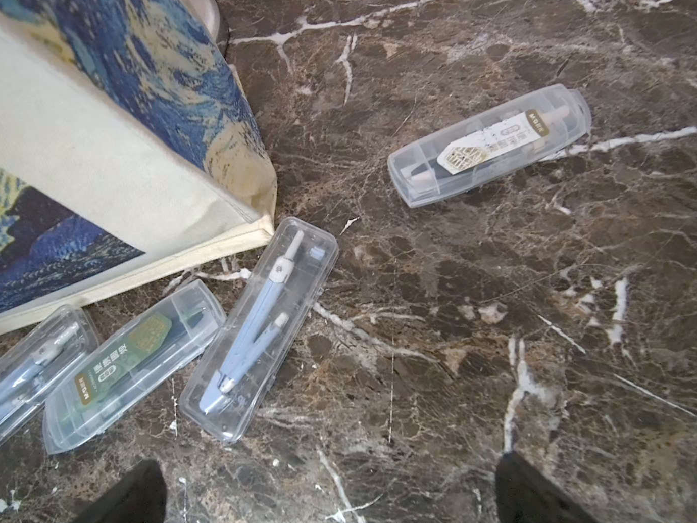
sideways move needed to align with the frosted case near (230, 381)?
Left: 63 mm.
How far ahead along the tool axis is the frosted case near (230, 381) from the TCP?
102 mm.
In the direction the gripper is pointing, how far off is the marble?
112 mm.
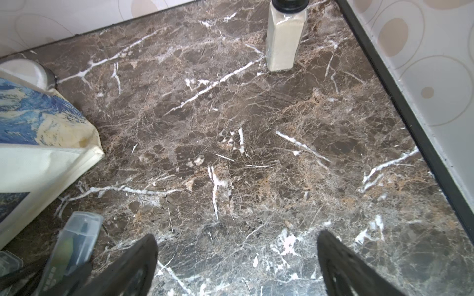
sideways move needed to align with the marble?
Right: 18 mm.
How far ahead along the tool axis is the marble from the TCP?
150 mm.
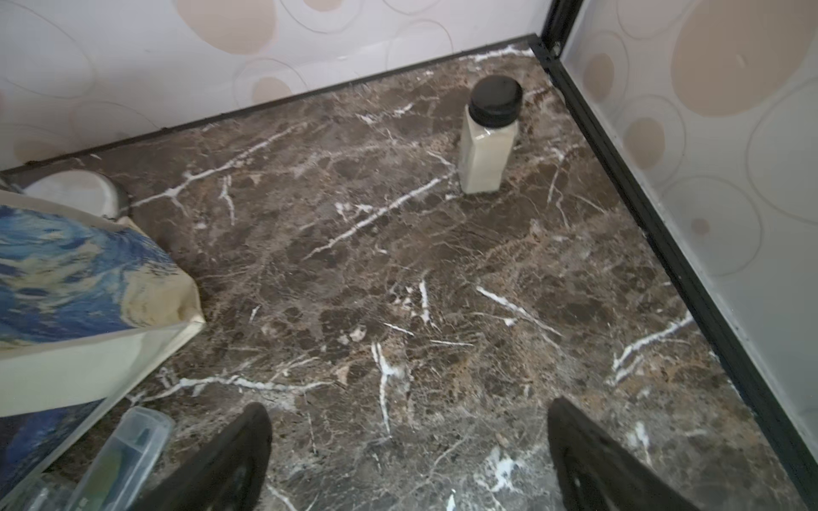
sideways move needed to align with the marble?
Right: 1 mm.
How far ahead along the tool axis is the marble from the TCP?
166 mm.
